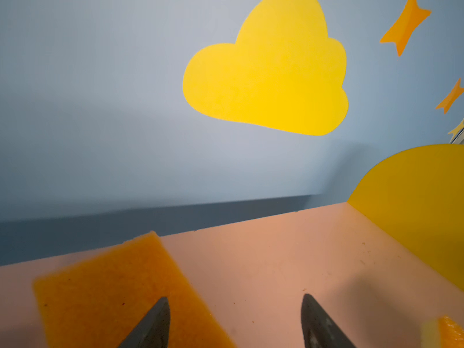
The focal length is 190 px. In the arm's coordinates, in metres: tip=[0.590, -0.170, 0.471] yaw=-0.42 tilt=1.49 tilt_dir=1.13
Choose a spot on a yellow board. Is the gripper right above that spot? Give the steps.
Yellow board: at (269, 81)
Going straight down, the gripper lands: below the image
Offset right in the image ≈ 0.021 m
Offset up in the image ≈ 0.201 m
Image right, in the arm's axes = (cos(yaw), sin(yaw)) = (cos(-0.42), sin(-0.42)) = (0.913, -0.408)
Image up, in the arm's axes = (-sin(yaw), cos(yaw)) = (0.408, 0.913)
Move = offset right × image right + offset up × image up = 0.021 × (0.913, -0.408) + 0.201 × (0.408, 0.913) = (0.101, 0.175) m
Target = tip + move = (0.590, -0.170) + (0.101, 0.175) = (0.691, 0.005) m
Distance to move = √(0.101² + 0.175²) = 0.202 m
Lined up (within 0.02 m)? 0.202 ≥ 0.02, so no
